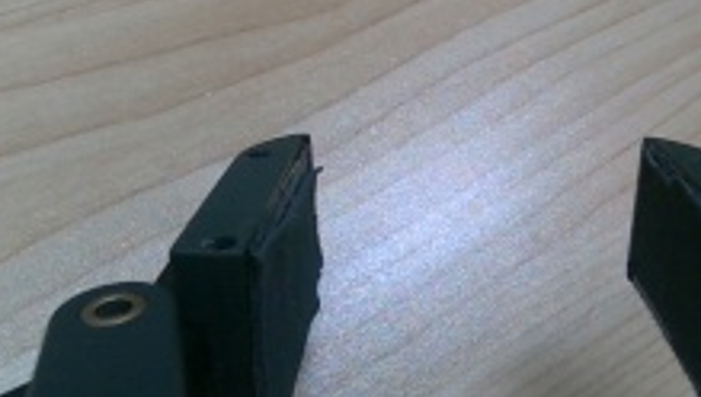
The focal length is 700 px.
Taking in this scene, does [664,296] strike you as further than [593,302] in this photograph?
No

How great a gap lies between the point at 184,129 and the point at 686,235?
87 mm

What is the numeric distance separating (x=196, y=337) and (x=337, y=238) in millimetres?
50

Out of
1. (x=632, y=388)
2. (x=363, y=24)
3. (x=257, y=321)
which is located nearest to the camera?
(x=257, y=321)

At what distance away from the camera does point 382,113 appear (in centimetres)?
13.7

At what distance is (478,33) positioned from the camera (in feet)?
0.493

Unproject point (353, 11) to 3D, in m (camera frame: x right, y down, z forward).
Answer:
(0.001, -0.040, 0.148)

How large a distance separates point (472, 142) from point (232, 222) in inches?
2.76

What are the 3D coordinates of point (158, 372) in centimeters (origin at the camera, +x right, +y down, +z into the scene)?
(-1.7, 1.5, 6.3)

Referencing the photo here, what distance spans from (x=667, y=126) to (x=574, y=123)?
2.2cm

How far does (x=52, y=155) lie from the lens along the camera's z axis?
0.124 m

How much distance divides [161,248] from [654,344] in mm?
88

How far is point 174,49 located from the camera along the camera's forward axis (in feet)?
0.450

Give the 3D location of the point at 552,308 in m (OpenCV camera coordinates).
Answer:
(0.037, 0.020, 0.122)

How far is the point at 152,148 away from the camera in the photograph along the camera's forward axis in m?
0.127

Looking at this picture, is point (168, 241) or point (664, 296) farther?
point (168, 241)

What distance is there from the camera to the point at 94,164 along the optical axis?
0.406 ft

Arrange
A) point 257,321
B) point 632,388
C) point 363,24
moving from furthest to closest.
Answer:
1. point 363,24
2. point 632,388
3. point 257,321

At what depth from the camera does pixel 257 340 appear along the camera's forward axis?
7.6 cm

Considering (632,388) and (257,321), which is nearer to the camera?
(257,321)

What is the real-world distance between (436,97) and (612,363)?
6.1 cm

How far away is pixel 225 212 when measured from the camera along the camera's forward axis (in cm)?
8.1

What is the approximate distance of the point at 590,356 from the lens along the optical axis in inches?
4.66
